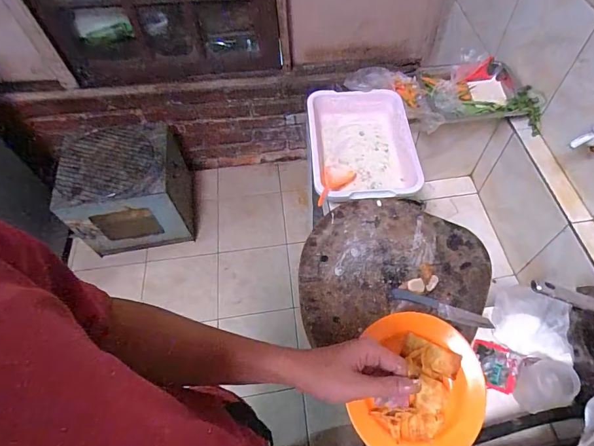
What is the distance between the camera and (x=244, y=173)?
1.91 meters

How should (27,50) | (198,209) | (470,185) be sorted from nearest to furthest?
(470,185)
(27,50)
(198,209)

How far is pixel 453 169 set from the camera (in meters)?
1.18

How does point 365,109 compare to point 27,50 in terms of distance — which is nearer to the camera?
point 365,109

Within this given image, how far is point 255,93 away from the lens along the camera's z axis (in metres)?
1.63

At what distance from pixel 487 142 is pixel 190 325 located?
0.97 m

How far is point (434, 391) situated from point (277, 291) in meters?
1.10

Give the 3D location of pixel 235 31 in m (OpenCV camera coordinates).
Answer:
(-0.228, -0.736, 1.486)

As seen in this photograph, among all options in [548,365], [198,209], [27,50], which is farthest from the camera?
[198,209]

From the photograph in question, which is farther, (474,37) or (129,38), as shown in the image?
(129,38)

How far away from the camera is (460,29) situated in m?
1.31

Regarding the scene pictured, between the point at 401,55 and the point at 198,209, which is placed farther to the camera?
the point at 198,209

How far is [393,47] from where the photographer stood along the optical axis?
1.49m

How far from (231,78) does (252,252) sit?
2.395ft

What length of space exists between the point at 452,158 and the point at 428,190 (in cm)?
13.2

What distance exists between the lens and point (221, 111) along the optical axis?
1709 mm

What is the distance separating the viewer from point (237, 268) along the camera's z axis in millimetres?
1658

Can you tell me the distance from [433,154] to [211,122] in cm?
104.2

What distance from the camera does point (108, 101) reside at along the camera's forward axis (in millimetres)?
1583

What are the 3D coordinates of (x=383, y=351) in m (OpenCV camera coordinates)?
(0.101, 0.148, 0.429)

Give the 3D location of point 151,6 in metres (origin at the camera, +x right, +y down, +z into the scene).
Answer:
(-0.500, -0.756, 1.384)

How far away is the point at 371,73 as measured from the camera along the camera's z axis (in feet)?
3.21

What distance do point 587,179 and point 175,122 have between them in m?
1.54
